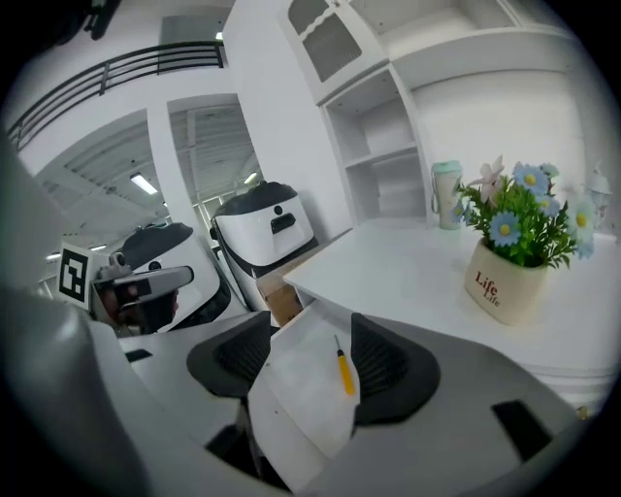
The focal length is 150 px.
The screwdriver @ (344, 369) appears at a camera distance of 29 cm.
Checking the spot at (359, 141) against the spot at (336, 198), the one with less depth is the spot at (359, 141).
From the camera, the spot at (261, 308) is more distant than the spot at (238, 215) by 13 cm.
